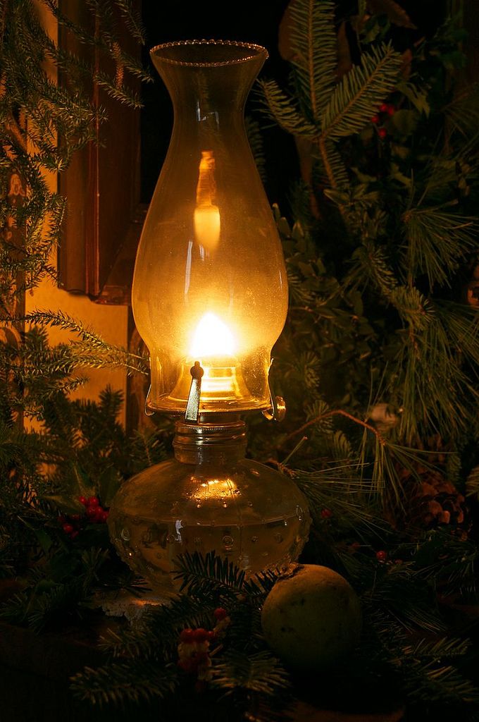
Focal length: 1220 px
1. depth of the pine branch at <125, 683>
About 71.6 cm
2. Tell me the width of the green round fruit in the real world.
About 6.5 cm
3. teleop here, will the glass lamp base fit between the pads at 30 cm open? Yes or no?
Yes
